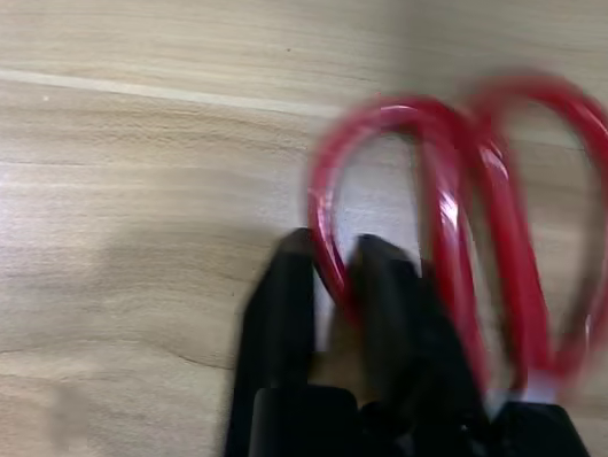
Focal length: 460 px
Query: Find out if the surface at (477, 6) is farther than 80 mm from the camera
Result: Yes
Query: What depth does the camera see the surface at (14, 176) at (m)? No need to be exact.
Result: 0.12 m
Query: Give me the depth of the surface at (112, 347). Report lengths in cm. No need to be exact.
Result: 11 cm
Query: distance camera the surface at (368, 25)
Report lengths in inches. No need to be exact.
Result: 5 in
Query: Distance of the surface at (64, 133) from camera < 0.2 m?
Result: Yes
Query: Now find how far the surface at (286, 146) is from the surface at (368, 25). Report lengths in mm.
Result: 42 mm
